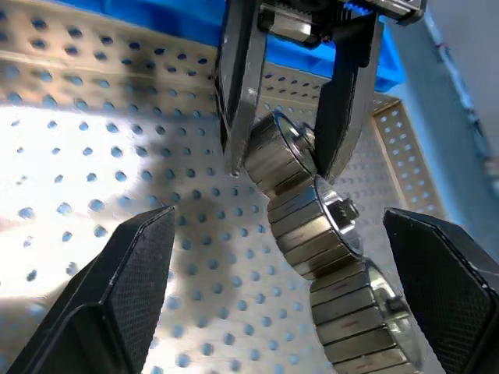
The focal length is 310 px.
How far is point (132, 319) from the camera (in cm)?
6.7
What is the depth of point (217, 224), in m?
0.181
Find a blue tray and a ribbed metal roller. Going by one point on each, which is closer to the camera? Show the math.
Blue tray: at (192, 19), depth ≈ 15.8 cm
Ribbed metal roller: at (279, 164), depth ≈ 12.2 cm
Compare the depths: 12.2 < 15.8
Answer: ribbed metal roller
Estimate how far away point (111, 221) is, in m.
0.147
